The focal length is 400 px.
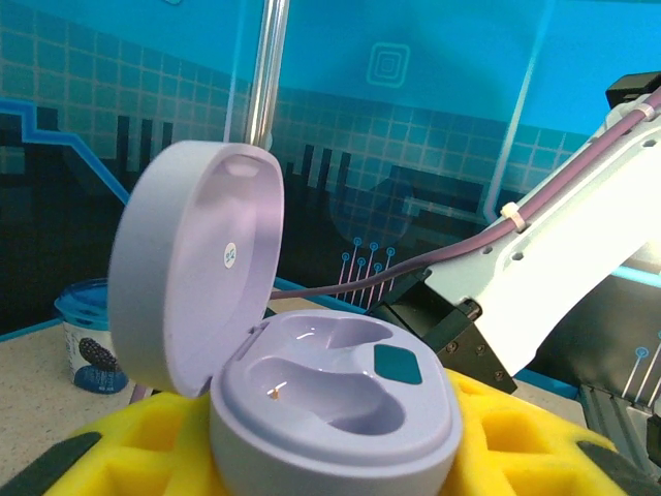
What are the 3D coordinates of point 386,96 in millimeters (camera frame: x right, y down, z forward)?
(107, -286, 761)

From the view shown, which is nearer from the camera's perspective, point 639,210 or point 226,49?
point 639,210

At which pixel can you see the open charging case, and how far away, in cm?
(336, 403), 6.5 cm

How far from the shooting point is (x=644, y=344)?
2.097ft

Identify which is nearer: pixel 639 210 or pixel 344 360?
pixel 344 360

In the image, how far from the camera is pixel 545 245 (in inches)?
8.02

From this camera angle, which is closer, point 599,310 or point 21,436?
point 21,436

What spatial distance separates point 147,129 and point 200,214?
0.678 meters

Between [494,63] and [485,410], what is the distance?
739mm

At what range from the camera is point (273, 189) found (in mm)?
92

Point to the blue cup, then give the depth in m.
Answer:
(88, 341), 0.422 m

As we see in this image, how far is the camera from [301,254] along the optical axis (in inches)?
35.37

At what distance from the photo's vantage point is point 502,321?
0.662 ft

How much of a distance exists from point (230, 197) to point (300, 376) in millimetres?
35

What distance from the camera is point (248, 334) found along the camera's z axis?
80 millimetres

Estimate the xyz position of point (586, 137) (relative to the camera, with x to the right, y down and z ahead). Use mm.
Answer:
(409, -175, 637)

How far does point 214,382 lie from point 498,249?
19.4 centimetres

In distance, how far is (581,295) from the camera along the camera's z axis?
0.215m

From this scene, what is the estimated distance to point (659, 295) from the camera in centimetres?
62.0
